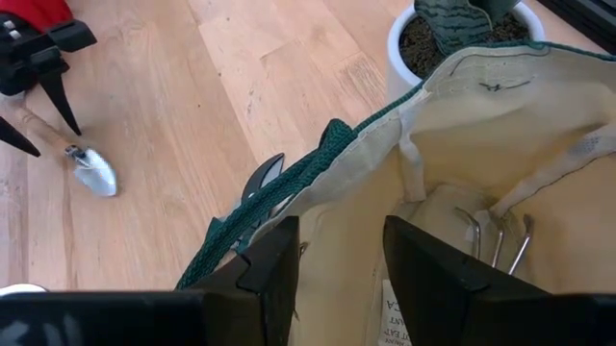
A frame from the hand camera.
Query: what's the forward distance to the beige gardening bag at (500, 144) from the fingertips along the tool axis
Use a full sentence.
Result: The beige gardening bag at (500, 144) lies ahead of the gripper tips, along the gripper axis, by 4.4 centimetres.
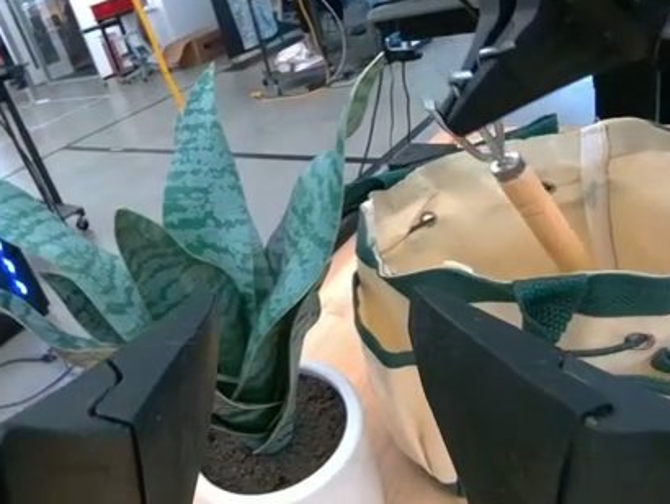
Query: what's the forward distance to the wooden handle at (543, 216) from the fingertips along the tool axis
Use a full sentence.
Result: The wooden handle at (543, 216) lies ahead of the gripper tips, along the gripper axis, by 15.7 centimetres.
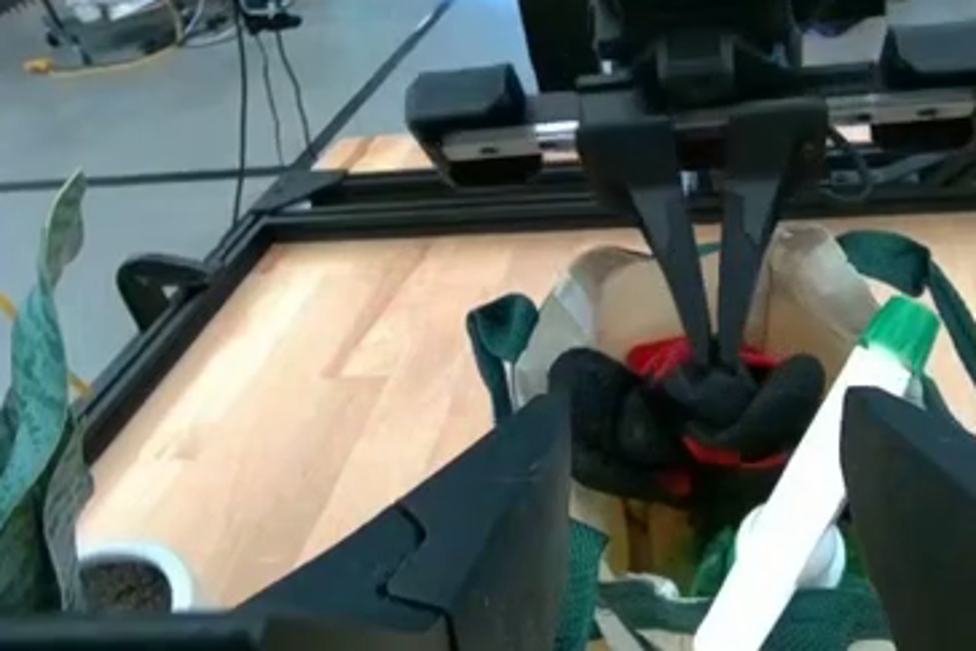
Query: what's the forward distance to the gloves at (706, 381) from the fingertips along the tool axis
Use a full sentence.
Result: The gloves at (706, 381) lies ahead of the gripper tips, along the gripper axis, by 12.9 centimetres.
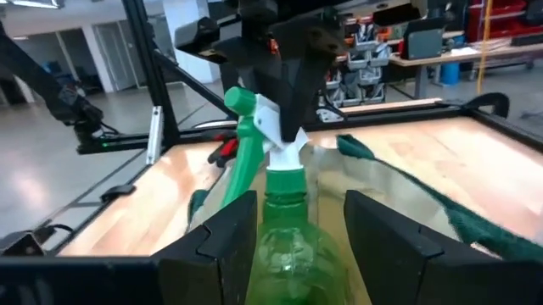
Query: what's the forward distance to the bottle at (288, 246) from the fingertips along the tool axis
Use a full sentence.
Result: The bottle at (288, 246) lies ahead of the gripper tips, along the gripper axis, by 4.9 centimetres.
